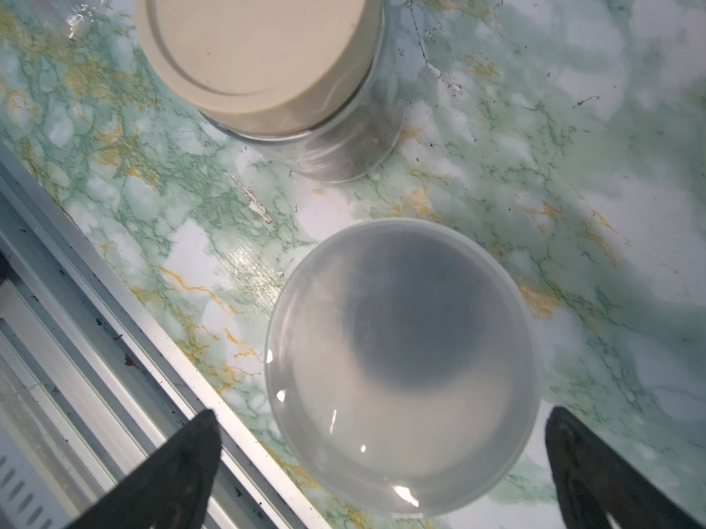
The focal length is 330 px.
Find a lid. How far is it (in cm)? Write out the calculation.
Position in the image: (260, 22)
Edge pixels: (140, 41), (376, 41)
Size in the image = 376 - 140 = 236 px
Real size ≈ 7.5 cm
Distance from the camera = focal length × real size / size in the image = 330 × 7.5 / 236 = 10.5 cm
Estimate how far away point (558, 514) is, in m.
0.192
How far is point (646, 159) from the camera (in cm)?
19.3
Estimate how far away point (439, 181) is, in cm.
20.6
